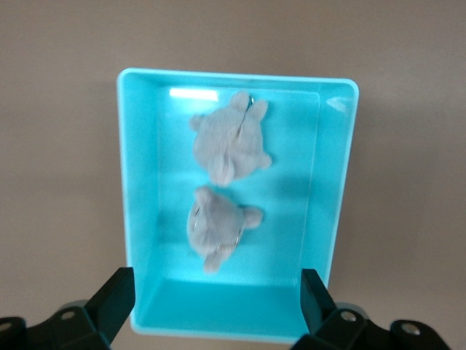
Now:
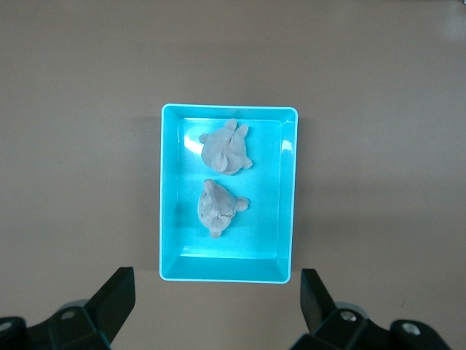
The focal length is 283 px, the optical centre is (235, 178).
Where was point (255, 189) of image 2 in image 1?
[274, 195]
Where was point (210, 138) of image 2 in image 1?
[205, 125]
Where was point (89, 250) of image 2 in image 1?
[43, 269]
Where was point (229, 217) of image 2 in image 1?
[233, 245]
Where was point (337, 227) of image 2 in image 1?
[387, 251]
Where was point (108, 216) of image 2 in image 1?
[63, 227]
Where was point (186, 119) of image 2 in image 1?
[167, 89]
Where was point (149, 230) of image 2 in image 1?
[122, 246]
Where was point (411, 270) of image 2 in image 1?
out of view
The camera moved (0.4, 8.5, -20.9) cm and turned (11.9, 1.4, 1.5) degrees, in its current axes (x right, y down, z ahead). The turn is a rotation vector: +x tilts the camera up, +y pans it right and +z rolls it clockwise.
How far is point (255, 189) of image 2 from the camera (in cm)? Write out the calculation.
In image 1: (274, 195)
Lens distortion: small
Corrected for the turn = (274, 195) rotated by (-11.9, -1.4, -1.5) degrees = (269, 254)
Parallax in y = 254 - 189 = 65 px
Pixels from centre = 254 - 178 = 76 px
Depth = (focal length * move down - pixels from centre * move ahead) / parallax = (283 * 8.5 - 76 * (-20.9)) / 65 = (2405.5 - (-1588.4)) / 65 = 3993.9 / 65 = 61.4 cm
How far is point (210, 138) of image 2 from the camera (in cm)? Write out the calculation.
In image 1: (205, 125)
Lens distortion: small
Corrected for the turn = (205, 125) rotated by (-11.9, -1.4, -1.5) degrees = (198, 185)
Parallax in y = 185 - 138 = 47 px
Pixels from centre = 185 - 178 = 7 px
Depth = (focal length * move down - pixels from centre * move ahead) / parallax = (283 * 8.5 - 7 * (-20.9)) / 47 = (2405.5 - (-146.3)) / 47 = 2551.8 / 47 = 54.3 cm
